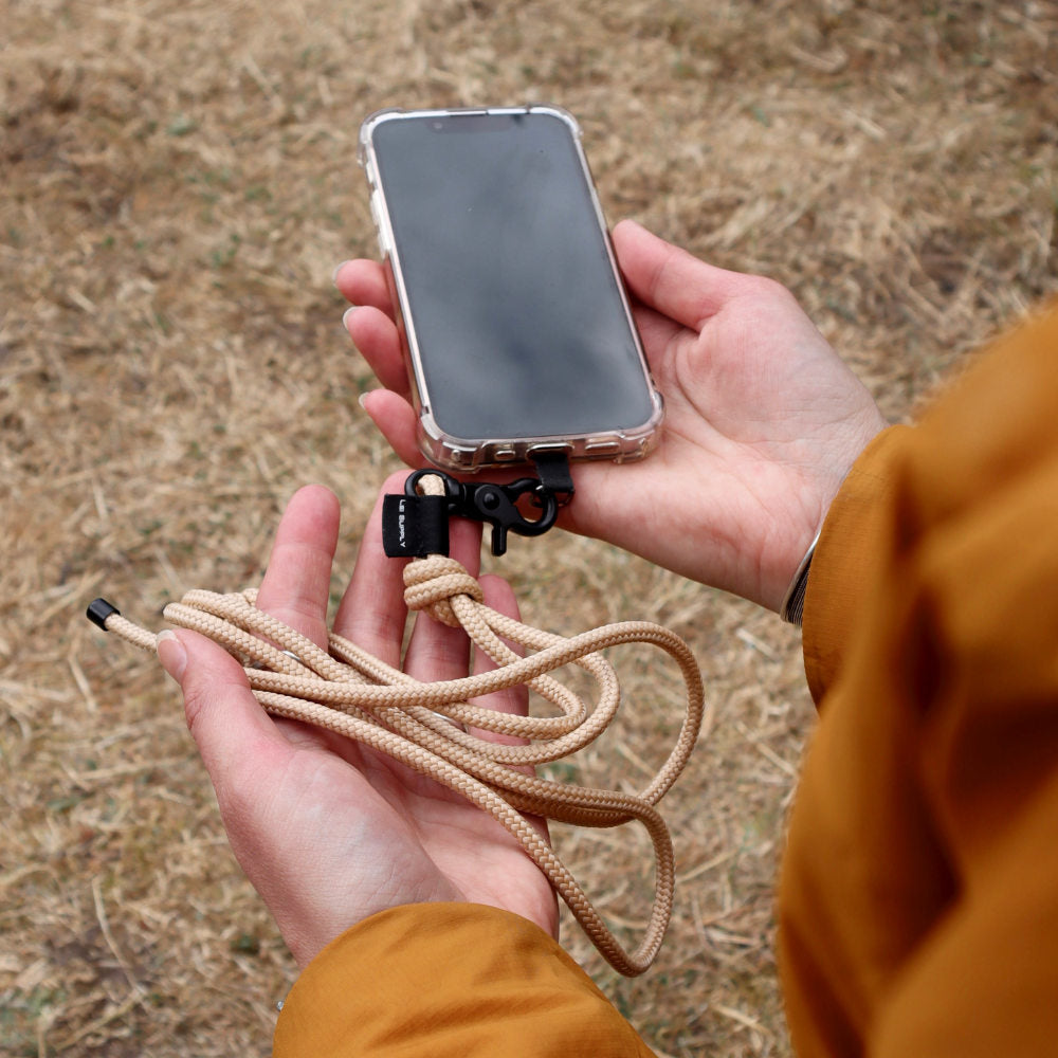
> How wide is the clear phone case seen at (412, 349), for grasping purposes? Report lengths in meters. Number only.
0.08
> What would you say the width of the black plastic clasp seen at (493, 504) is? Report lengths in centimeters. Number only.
2
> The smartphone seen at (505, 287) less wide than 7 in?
yes
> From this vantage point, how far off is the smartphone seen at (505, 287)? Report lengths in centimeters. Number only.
58
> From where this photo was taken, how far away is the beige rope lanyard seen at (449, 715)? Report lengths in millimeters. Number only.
495
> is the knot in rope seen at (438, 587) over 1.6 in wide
no
